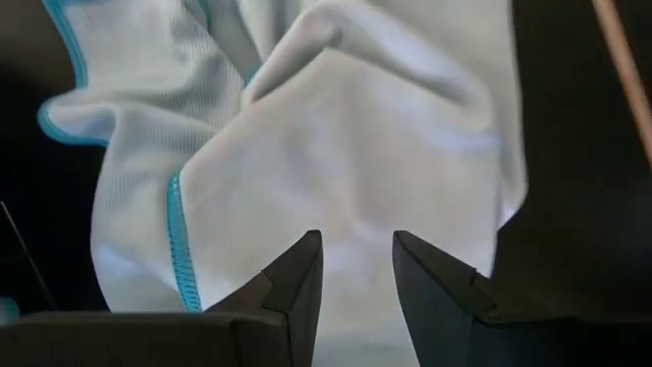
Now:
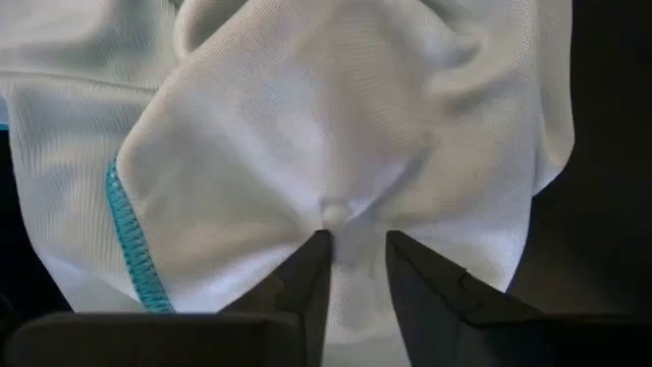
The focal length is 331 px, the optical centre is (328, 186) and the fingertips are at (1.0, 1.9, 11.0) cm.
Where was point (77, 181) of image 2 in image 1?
[148, 183]
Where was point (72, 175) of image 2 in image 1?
[145, 178]
